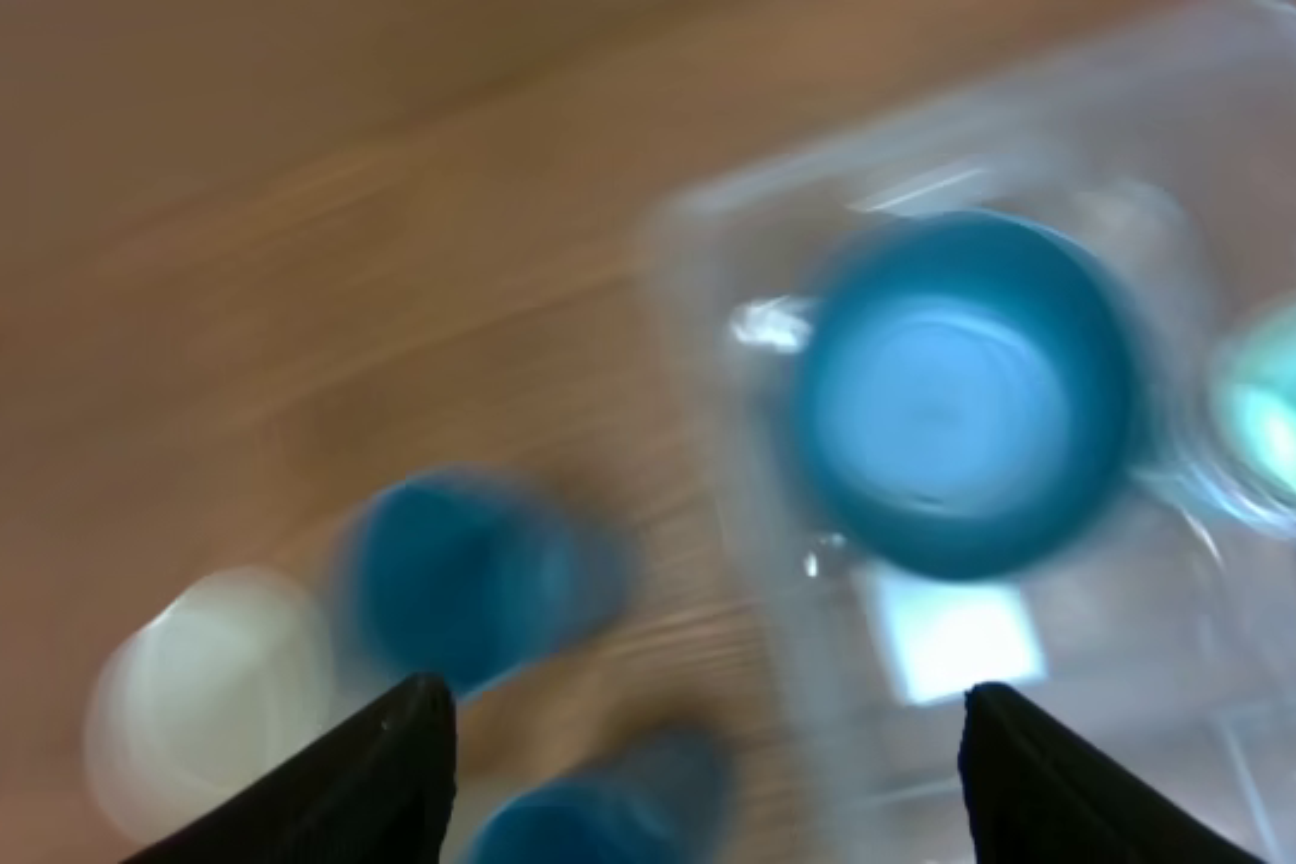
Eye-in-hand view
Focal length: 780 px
Does the bowl fit in 8.3 centimeters of space side to side? Answer yes or no.
no
